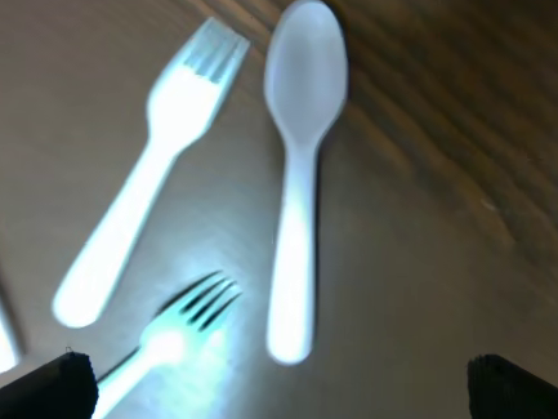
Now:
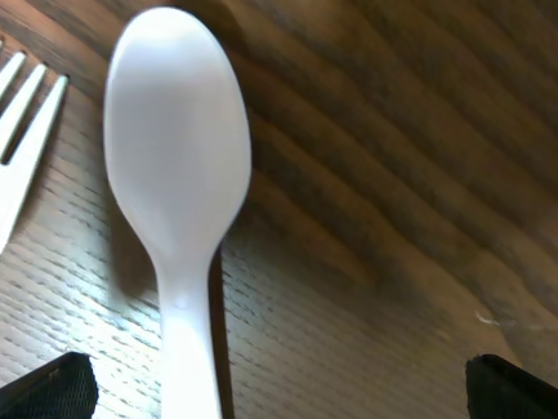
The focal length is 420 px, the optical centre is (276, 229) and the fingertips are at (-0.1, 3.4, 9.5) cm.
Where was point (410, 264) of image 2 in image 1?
[438, 163]
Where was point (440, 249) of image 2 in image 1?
[458, 153]
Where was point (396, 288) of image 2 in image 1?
[429, 178]
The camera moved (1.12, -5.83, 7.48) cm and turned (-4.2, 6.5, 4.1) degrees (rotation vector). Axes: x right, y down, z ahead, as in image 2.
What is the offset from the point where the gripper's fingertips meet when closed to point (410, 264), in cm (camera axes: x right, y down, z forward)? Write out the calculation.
Match in image 1: (438, 163)
Lens distortion: small
With the camera's turn undone = (438, 163) rotated by (4.2, -6.5, -4.1) degrees = (381, 124)
Parallax in y = 124 − 264 = -140 px
Pixels from centre = 124 − 229 = -105 px
Depth = (focal length × move down − pixels from centre × move ahead) / parallax = (420 × (-5.83) − (-105) × 7.48) / (-140) = (-2448.6 − (-785.4)) / (-140) = -1663.2 / (-140) = 11.9 cm
Right of the camera = (x − centre x) × depth / focal length = (410 − 276) × 11.9 / 420 = 3.8 cm
Down from the camera = (y − centre y) × depth / focal length = (264 − 229) × 11.9 / 420 = 1.0 cm
Offset = (right, down, depth) − fingertips = (3.8, 1.0, 11.9) − (-0.1, 3.4, 9.5) = (3.9, -2.4, 2.4) cm
If I closed now, would that point be between the fingertips? no
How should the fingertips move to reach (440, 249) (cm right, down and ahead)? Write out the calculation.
Match in image 1: (458, 153)
Lens distortion: small
With the camera's turn undone = (458, 153) rotated by (4.2, -6.5, -4.1) degrees = (400, 114)
Parallax in y = 114 − 249 = -135 px
Pixels from centre = 114 − 229 = -115 px
Depth = (focal length × move down − pixels from centre × move ahead) / parallax = (420 × (-5.83) − (-115) × 7.48) / (-135) = (-2448.6 − (-860.2)) / (-135) = -1588.4 / (-135) = 11.8 cm
Right of the camera = (x − centre x) × depth / focal length = (440 − 276) × 11.8 / 420 = 4.6 cm
Down from the camera = (y − centre y) × depth / focal length = (249 − 229) × 11.8 / 420 = 0.6 cm
Offset = (right, down, depth) − fingertips = (4.6, 0.6, 11.8) − (-0.1, 3.4, 9.5) = (4.7, -2.8, 2.3) cm
If I closed now, would that point be between the fingertips? no
